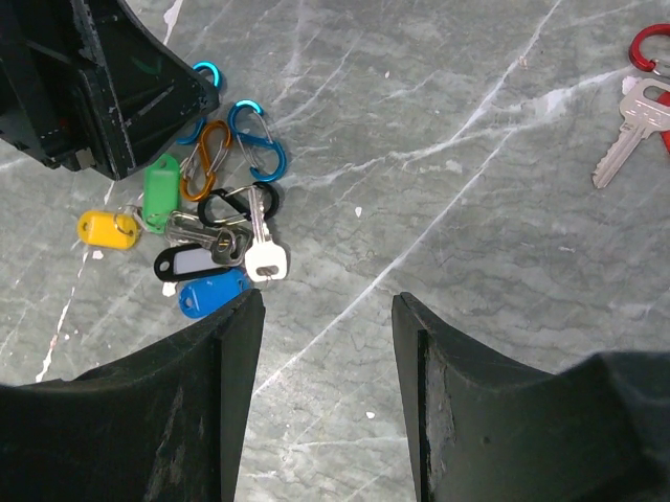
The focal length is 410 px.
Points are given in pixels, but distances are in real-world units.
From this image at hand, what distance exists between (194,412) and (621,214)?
19.7 centimetres

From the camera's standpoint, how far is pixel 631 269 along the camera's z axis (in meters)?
0.187

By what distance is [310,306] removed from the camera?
22.8cm

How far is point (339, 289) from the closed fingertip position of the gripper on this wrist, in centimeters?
7.5

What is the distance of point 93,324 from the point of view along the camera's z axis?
26.9 centimetres

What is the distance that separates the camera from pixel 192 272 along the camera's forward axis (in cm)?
23.6

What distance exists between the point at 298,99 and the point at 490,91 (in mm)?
104

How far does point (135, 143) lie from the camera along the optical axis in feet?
0.600

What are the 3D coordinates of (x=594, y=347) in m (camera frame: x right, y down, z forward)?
(0.117, 0.046, 0.190)

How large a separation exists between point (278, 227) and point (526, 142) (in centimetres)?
13.7

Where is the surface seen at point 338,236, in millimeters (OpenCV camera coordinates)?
(-2, -6, 225)

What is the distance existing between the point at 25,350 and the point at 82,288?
2.61 inches

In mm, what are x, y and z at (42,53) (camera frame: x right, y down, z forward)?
(-111, -72, 150)

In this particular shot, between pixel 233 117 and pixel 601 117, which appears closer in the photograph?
pixel 601 117

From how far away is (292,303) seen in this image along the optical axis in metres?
0.231

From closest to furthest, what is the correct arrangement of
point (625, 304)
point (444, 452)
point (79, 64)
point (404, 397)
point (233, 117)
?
point (444, 452) < point (404, 397) < point (79, 64) < point (625, 304) < point (233, 117)

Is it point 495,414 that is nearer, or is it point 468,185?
point 495,414

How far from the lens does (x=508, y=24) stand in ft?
0.674

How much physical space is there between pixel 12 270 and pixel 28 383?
82mm

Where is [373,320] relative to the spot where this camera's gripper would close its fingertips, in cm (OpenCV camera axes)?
(1.9, 2.2, 6.9)

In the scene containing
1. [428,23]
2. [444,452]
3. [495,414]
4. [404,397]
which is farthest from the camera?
[428,23]

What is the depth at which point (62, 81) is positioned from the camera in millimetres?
157

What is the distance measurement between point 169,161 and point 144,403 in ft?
0.717

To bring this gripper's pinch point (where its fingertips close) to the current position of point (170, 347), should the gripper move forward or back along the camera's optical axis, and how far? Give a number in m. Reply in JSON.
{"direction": "back", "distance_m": 0.059}

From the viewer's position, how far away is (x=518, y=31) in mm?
204

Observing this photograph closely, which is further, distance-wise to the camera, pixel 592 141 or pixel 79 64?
pixel 592 141

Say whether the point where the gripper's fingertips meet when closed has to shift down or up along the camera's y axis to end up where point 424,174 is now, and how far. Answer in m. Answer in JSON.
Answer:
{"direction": "up", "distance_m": 0.055}
